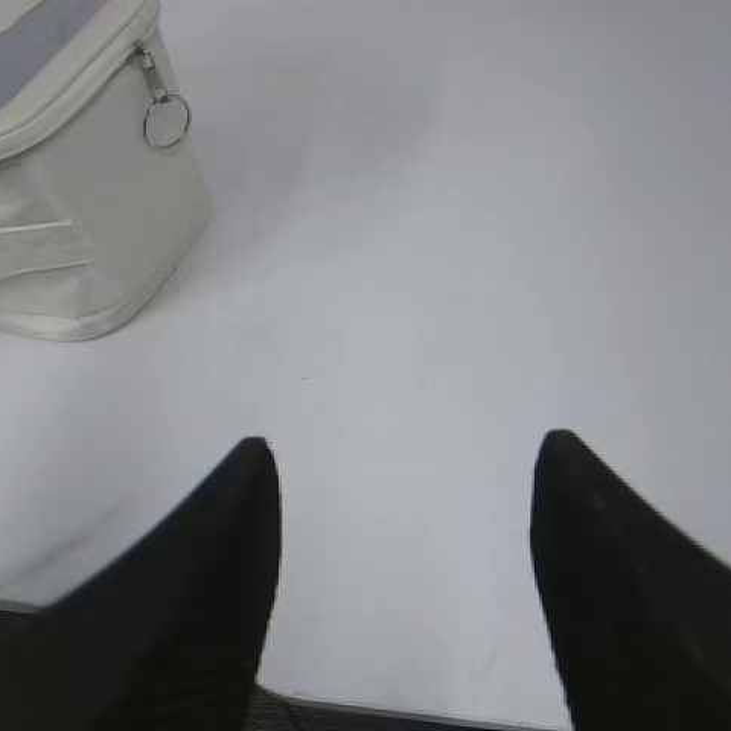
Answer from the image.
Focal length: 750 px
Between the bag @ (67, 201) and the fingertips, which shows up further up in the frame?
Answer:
The bag @ (67, 201).
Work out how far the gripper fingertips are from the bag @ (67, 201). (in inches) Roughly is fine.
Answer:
11in.
